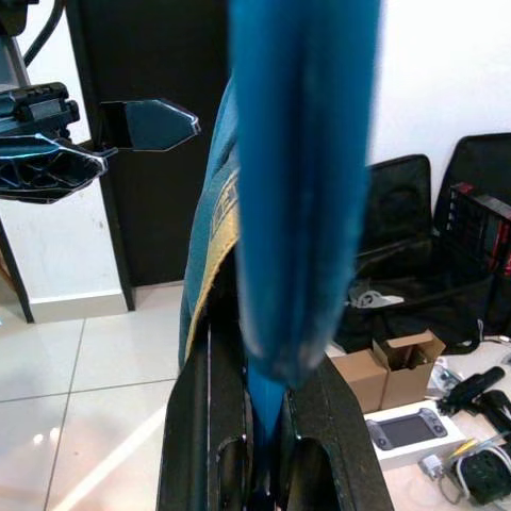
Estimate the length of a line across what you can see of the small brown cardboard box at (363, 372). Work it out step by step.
Physical size ≈ 12.7 cm
Edge pixels: (352, 354), (380, 400)
Apparent size = sqrt((380 - 352)^2 + (400 - 354)^2) = 54 px
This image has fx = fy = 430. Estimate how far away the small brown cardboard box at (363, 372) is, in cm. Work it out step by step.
Depth = focal length * physical size / apparent size = 430 * 12.7 / 54 = 101.1 cm
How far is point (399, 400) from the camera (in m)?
1.033
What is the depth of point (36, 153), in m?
0.198
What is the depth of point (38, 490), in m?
1.003
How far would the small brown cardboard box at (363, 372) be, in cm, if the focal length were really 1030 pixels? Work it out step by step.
Depth = focal length * physical size / apparent size = 1030 * 12.7 / 54 = 242.2 cm
